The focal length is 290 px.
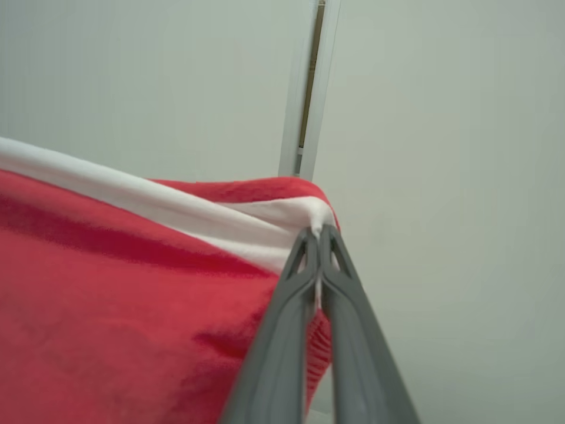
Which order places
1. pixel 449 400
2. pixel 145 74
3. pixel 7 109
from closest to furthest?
1. pixel 449 400
2. pixel 145 74
3. pixel 7 109

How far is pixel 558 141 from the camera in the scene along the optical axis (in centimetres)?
46.9

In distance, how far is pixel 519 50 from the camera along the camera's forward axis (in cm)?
47.9

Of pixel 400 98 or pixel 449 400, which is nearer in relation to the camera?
pixel 400 98

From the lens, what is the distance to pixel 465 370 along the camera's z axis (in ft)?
1.956

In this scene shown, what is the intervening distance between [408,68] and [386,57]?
0.047 metres

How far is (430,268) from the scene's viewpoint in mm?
586

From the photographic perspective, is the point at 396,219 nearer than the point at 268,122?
Yes

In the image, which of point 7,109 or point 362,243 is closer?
point 362,243

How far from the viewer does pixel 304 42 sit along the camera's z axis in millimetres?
622

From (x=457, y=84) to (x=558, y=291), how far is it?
45.8 centimetres

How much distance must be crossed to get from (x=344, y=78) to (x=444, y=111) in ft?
0.682

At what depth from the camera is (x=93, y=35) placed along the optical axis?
72.3cm

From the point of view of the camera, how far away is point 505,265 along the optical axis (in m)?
0.541

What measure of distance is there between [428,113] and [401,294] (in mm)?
379

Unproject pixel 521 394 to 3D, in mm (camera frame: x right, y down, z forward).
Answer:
(516, 397, 569)

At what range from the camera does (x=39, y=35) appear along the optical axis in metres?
0.717

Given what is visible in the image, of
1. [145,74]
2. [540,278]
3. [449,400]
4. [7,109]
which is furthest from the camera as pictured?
[7,109]

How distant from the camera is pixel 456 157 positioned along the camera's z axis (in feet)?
1.762

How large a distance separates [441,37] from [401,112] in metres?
0.153

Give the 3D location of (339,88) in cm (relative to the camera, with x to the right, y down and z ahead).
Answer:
(11.7, -25.3, 58.7)

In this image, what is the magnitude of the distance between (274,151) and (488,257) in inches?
19.97

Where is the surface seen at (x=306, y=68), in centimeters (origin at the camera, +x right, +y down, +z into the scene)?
(5.2, -31.4, 63.1)
